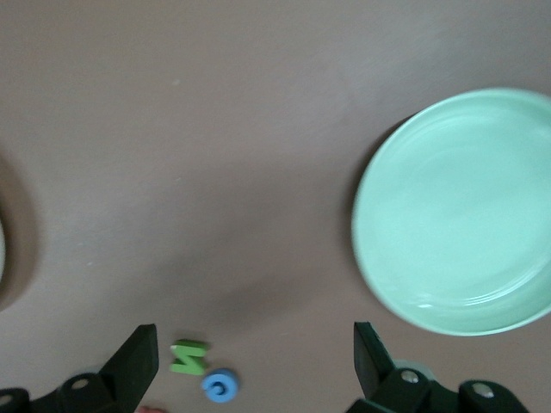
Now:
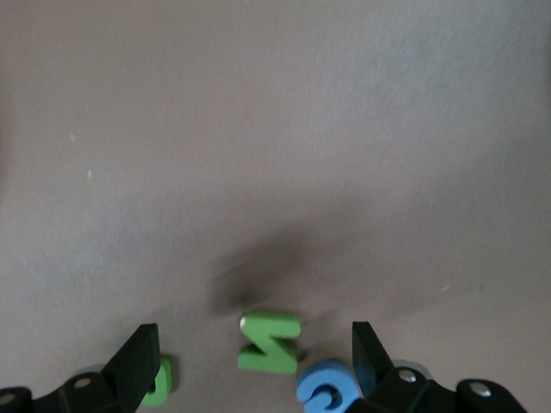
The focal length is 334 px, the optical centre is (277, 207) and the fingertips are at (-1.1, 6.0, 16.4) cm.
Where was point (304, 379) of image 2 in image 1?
[206, 378]
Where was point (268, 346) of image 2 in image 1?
[187, 360]
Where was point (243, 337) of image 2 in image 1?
[172, 355]
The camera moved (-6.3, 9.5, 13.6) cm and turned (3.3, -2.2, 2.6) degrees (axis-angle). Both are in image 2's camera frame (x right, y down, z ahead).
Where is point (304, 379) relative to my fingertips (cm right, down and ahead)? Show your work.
Same point in image 1: (206, 378)
Lens distortion: small
Corrected for the turn = (206, 378) rotated by (-3.3, 2.2, -2.6) degrees = (226, 405)
Disparity in x = 226 − 304 = -78 px
Pixels from centre = 226 − 277 = -51 px
Depth = (focal length × move right − pixels from centre × move ahead) / disparity = (334 × (-6.3) − (-51) × 13.6) / (-78) = (-2104.2 − (-693.6)) / (-78) = -1410.6 / (-78) = 18.1 cm
Right of the camera = (x − centre x) × depth / focal length = (304 − 277) × 18.1 / 334 = 1.5 cm
Down from the camera = (y − centre y) × depth / focal length = (379 − 207) × 18.1 / 334 = 9.3 cm
From the fingertips = (right, down, depth) − fingertips = (1.5, 9.3, 18.1) − (-1.1, 6.0, 16.4) = (2.6, 3.3, 1.7) cm
If I closed now, would that point be between the fingertips? no
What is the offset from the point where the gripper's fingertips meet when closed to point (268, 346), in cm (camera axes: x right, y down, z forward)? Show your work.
Same point in image 1: (187, 360)
Lens distortion: small
Corrected for the turn = (187, 360) rotated by (-3.3, 2.2, -2.6) degrees = (206, 386)
Disparity in x = 206 − 268 = -62 px
Pixels from centre = 206 − 277 = -71 px
Depth = (focal length × move right − pixels from centre × move ahead) / disparity = (334 × (-6.3) − (-71) × 13.6) / (-62) = (-2104.2 − (-965.6)) / (-62) = -1138.6 / (-62) = 18.4 cm
Right of the camera = (x − centre x) × depth / focal length = (268 − 277) × 18.4 / 334 = -0.5 cm
Down from the camera = (y − centre y) × depth / focal length = (346 − 207) × 18.4 / 334 = 7.7 cm
From the fingertips = (right, down, depth) − fingertips = (-0.5, 7.7, 18.4) − (-1.1, 6.0, 16.4) = (0.6, 1.7, 2.0) cm
If I closed now, would that point be between the fingertips? no
